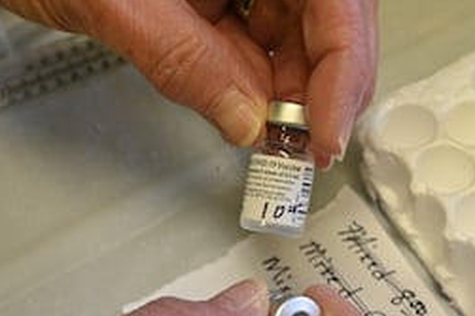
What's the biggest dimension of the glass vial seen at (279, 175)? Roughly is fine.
From one end to the other, the glass vial seen at (279, 175) is roughly 0.04 m.

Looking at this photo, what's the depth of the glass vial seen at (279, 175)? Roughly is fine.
The distance between the lens and the glass vial seen at (279, 175) is 0.45 m.

